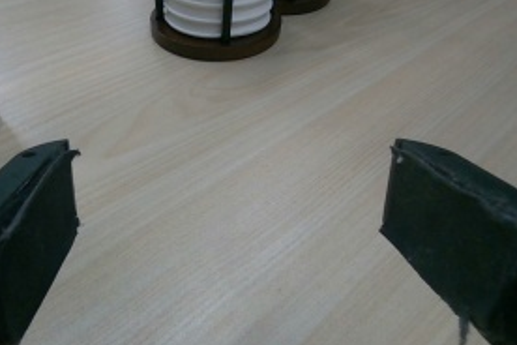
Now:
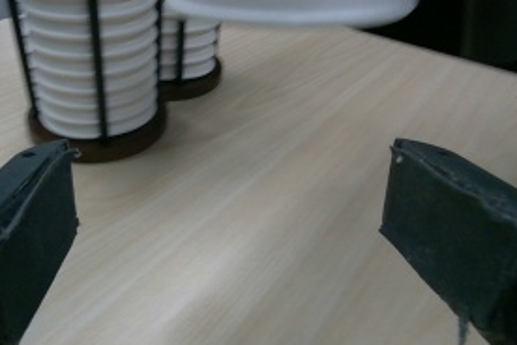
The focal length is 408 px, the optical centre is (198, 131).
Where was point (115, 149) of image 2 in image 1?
[234, 48]
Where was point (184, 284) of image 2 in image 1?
[304, 159]
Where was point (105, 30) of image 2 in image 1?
out of view
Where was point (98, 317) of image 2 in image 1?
[229, 175]
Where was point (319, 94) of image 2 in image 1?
[434, 17]
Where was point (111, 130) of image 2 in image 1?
[232, 30]
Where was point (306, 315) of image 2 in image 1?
hidden
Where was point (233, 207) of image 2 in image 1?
[347, 105]
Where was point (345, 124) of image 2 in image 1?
[462, 45]
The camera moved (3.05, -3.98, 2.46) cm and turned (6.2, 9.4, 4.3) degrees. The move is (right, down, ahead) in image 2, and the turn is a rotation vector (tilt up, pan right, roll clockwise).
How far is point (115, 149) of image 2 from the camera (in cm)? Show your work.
In image 1: (234, 48)
Lens distortion: small
Without the rotation = (234, 48) rotated by (-6.2, -9.4, -4.3) degrees = (162, 93)
Disparity in y = 93 - 149 = -56 px
Pixels from centre = 93 - 131 = -38 px
Depth = (focal length × move down - pixels from centre × move ahead) / disparity = (408 × (-3.98) - (-38) × 2.46) / (-56) = (-1623.84 - (-93.48)) / (-56) = -1530.36 / (-56) = 27.3 cm
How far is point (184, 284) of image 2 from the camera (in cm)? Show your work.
In image 1: (304, 159)
Lens distortion: small
Without the rotation = (304, 159) rotated by (-6.2, -9.4, -4.3) degrees = (239, 197)
Disparity in y = 197 - 284 = -87 px
Pixels from centre = 197 - 131 = 66 px
Depth = (focal length × move down - pixels from centre × move ahead) / disparity = (408 × (-3.98) - 66 × 2.46) / (-87) = (-1623.84 - 162.36) / (-87) = -1786.2 / (-87) = 20.5 cm
